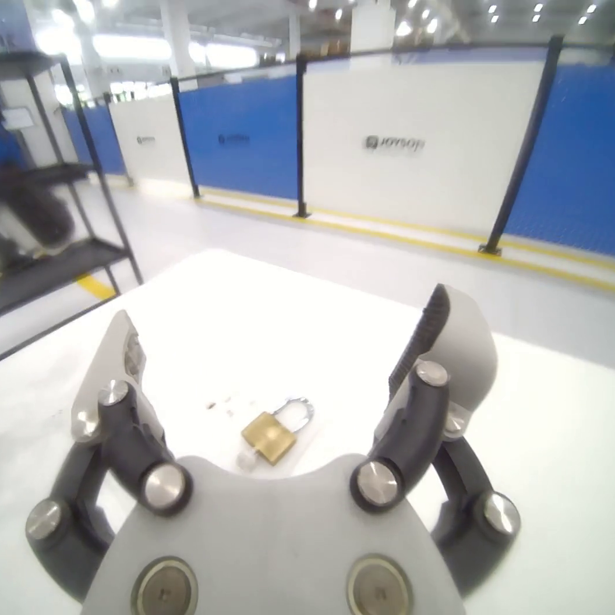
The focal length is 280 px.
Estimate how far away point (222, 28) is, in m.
4.012
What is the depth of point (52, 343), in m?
0.421
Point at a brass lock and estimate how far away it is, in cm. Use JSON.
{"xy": [272, 441], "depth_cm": 27.1}
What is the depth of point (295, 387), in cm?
33.2
